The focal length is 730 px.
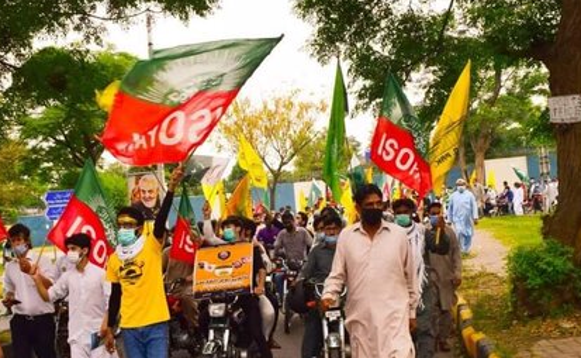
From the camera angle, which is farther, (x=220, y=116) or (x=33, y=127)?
(x=33, y=127)

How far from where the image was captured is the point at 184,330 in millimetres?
7738

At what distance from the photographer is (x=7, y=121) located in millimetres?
9658

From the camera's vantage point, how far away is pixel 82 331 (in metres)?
6.11

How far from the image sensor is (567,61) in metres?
7.79

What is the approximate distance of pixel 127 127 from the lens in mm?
5482

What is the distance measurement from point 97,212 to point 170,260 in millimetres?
1104

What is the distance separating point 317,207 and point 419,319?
68.4 ft

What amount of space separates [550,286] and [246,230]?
10.4ft

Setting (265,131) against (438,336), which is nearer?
(438,336)

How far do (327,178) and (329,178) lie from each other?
0.10ft

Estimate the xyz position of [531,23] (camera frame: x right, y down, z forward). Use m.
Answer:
(2.81, -1.81, 8.85)

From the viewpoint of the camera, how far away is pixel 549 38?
8822 mm

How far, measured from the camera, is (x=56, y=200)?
46.6ft

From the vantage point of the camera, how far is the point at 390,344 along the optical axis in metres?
4.89

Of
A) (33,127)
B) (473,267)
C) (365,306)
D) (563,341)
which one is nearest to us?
(365,306)

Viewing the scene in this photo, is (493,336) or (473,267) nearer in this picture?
(493,336)

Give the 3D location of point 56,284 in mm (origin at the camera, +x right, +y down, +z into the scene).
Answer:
(-2050, 919, 6280)

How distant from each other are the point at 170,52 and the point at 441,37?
551 centimetres

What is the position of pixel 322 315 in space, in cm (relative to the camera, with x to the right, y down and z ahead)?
(29, 123, 660)

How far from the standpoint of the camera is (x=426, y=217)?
8.73 meters

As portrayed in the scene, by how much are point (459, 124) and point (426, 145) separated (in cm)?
44

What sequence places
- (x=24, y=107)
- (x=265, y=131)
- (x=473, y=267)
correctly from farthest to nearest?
(x=265, y=131), (x=473, y=267), (x=24, y=107)
